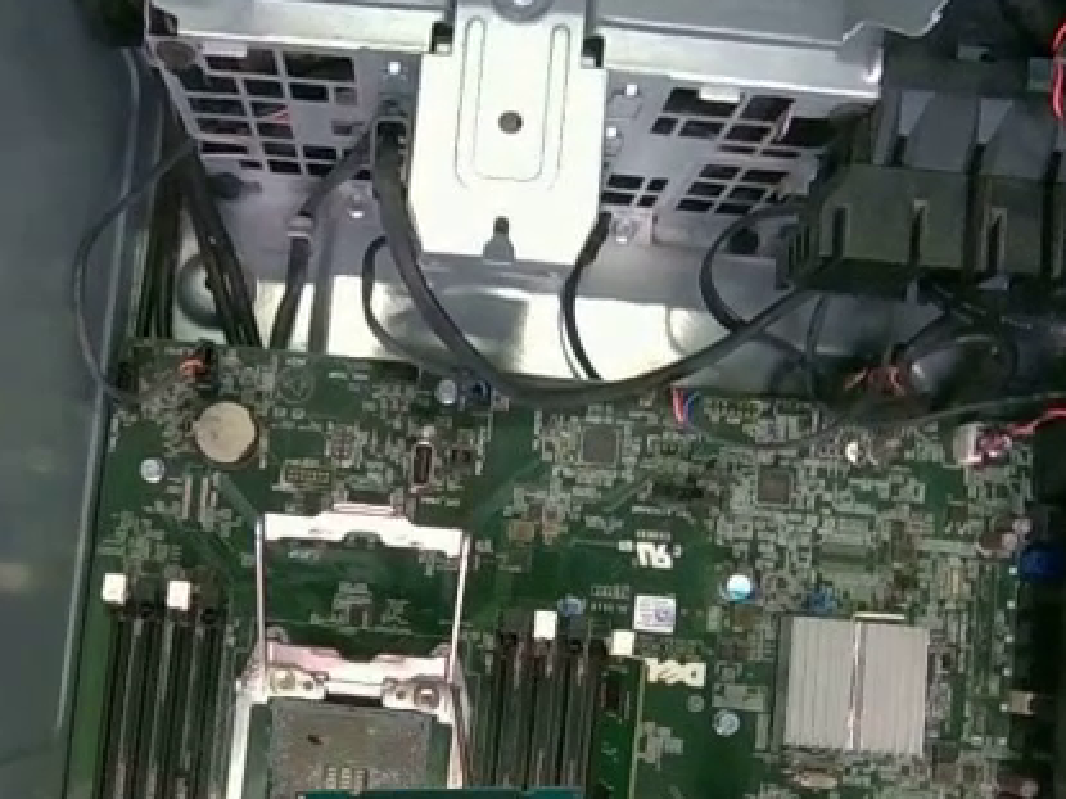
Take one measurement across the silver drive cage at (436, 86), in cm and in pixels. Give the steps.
Actual span ≈ 19.4 cm
Opposite edges: (170, 86), (879, 86)
Apparent span = 879 - 170 = 709 px
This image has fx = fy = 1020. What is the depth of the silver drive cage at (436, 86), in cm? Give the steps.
Depth = focal length × actual span / apparent span = 1020 × 19.4 / 709 = 27.9 cm
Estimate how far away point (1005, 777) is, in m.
0.323
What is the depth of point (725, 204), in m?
0.337
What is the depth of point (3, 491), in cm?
26.3
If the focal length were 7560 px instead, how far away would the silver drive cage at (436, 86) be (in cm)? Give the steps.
Depth = focal length × actual span / apparent span = 7560 × 19.4 / 709 = 206.9 cm
